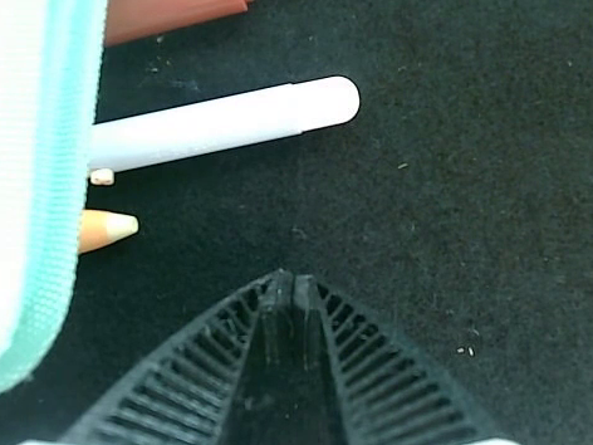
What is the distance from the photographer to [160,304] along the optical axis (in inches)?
5.95

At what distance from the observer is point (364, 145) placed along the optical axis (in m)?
0.148

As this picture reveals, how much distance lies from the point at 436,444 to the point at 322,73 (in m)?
0.099

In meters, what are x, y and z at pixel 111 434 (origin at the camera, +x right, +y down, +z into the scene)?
(-0.027, 0.031, 0.087)

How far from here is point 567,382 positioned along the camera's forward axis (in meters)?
0.138

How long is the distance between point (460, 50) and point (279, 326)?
86mm

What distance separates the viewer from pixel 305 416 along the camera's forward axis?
0.138m

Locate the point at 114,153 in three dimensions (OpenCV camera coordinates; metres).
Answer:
(-0.045, -0.017, 0.142)

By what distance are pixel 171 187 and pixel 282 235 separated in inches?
1.29

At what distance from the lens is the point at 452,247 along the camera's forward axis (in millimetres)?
143

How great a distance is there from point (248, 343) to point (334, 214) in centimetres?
4.9

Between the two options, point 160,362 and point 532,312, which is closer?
point 160,362

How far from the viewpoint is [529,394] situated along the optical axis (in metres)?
0.139

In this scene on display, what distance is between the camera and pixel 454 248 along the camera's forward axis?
5.64 inches

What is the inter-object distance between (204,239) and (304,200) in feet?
0.094

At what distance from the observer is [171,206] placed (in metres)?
0.153

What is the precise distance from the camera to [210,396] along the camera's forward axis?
96 millimetres

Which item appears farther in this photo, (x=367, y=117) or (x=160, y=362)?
(x=367, y=117)

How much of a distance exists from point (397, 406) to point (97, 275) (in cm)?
9.4

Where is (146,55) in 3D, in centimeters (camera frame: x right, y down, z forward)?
(-4.2, -4.6, 15.9)

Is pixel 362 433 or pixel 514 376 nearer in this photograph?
pixel 362 433
